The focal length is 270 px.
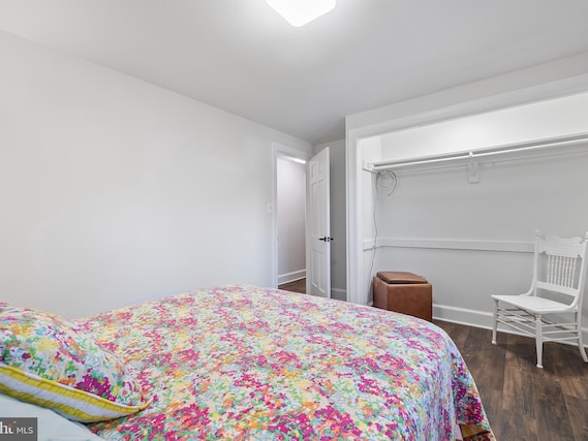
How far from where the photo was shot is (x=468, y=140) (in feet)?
9.76

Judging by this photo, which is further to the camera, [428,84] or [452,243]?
[452,243]

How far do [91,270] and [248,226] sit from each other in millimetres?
1580

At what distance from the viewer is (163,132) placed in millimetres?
2452

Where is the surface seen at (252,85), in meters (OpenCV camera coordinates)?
(-0.37, -1.22, 2.41)

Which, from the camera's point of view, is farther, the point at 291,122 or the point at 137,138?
the point at 291,122

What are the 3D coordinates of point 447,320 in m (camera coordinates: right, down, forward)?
(1.79, 1.16, 3.09)

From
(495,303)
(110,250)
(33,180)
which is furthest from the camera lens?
(495,303)

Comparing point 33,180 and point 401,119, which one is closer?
point 33,180

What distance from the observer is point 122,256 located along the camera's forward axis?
218cm

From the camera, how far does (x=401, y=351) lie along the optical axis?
3.27ft

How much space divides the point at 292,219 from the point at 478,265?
10.6 ft

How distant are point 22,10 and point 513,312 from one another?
4.39m

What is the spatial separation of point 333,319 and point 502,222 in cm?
254

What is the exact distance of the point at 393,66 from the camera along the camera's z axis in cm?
212

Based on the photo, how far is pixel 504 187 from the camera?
2797 millimetres

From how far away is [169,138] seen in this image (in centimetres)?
250

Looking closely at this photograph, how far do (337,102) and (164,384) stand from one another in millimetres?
2719

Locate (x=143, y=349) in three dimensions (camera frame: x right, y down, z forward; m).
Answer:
(-0.59, 0.50, 1.05)

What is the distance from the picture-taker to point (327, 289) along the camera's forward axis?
3.33m

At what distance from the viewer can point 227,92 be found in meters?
2.55

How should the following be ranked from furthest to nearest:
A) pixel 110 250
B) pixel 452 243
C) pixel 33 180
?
1. pixel 452 243
2. pixel 110 250
3. pixel 33 180

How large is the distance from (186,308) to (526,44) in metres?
2.84
